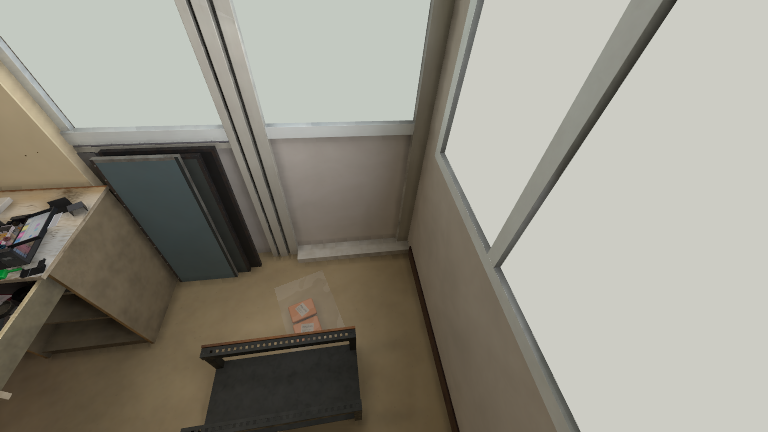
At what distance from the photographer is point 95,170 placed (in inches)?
52.39

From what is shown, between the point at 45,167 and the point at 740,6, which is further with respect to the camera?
the point at 45,167

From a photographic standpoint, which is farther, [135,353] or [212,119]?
[135,353]

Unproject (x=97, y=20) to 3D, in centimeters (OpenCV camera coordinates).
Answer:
(-96.9, -66.1, 97.5)

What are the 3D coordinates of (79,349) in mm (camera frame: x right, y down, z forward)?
(-1610, 706, 1524)

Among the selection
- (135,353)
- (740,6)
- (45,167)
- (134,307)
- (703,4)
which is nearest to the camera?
(740,6)

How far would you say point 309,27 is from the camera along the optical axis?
1081 millimetres

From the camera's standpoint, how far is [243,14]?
3.354ft

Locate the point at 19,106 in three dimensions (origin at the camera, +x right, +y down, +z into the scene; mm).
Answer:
(-1319, -396, 1043)

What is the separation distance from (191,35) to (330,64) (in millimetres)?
486

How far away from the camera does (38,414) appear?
1347 millimetres

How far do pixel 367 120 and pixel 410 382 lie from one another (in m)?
1.373

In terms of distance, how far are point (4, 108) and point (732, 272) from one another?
6.470ft

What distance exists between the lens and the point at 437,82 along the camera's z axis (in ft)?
4.158

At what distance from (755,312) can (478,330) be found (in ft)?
2.604

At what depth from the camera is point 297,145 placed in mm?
1438

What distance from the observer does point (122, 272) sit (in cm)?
139.0

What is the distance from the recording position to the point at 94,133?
1.210 m

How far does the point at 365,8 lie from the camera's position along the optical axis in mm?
1064

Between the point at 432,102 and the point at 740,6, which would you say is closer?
the point at 740,6

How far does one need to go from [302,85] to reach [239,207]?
776mm

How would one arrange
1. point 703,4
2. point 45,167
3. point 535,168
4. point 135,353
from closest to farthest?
1. point 703,4
2. point 535,168
3. point 45,167
4. point 135,353

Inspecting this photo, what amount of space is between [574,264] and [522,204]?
17.9 cm
